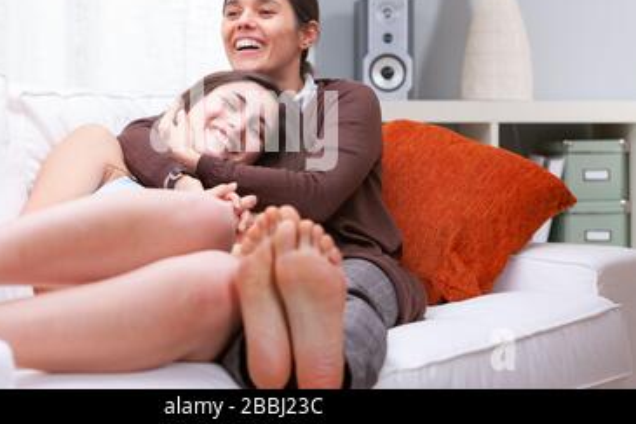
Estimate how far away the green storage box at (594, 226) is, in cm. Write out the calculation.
Edge pixels: (552, 224), (630, 227)
True size ≈ 22.7 cm
Apparent size = √((630 − 552)² + (227 − 224)²) = 78 px
Focal length ≈ 1090 px
Depth = focal length × true size ÷ apparent size = 1090 × 22.7 ÷ 78 = 317.2 cm
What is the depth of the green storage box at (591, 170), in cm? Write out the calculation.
Edge pixels: (561, 171), (628, 171)
True size ≈ 19.6 cm
Apparent size = 628 − 561 = 67 px
Depth = focal length × true size ÷ apparent size = 1090 × 19.6 ÷ 67 = 318.9 cm
